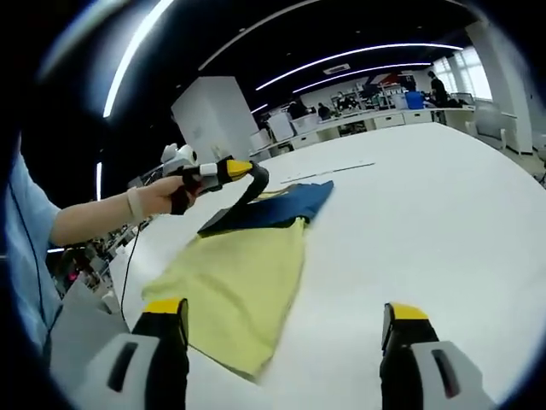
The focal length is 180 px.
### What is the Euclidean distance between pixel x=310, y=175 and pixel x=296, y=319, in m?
~0.42 m.

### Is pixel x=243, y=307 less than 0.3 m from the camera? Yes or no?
Yes.

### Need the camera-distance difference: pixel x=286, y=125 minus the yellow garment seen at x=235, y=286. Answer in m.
~2.04 m.

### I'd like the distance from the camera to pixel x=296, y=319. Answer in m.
~0.15 m.

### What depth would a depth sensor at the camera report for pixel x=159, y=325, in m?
~0.06 m.

